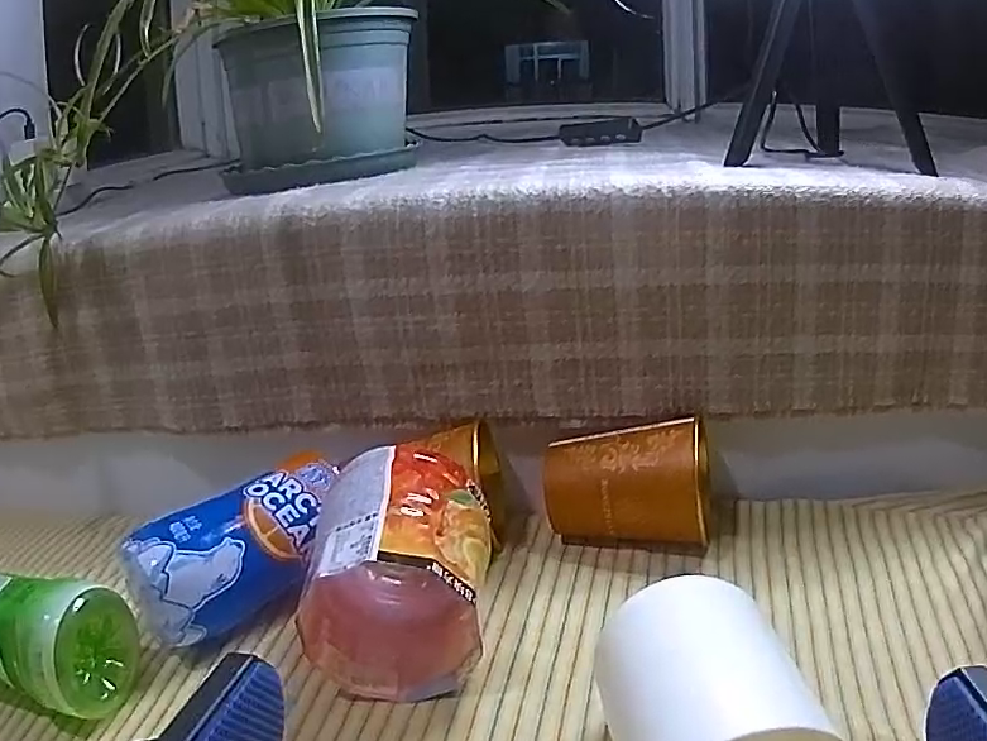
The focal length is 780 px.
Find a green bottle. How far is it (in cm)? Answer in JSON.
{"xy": [38, 640], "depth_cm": 27.7}
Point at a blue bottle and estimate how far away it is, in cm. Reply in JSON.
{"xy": [228, 555], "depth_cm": 35.0}
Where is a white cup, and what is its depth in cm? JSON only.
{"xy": [720, 726], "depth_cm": 22.6}
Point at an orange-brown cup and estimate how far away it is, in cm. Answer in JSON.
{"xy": [628, 495], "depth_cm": 41.8}
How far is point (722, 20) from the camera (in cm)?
104.0
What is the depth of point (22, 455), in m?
0.468
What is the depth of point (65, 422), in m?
0.452
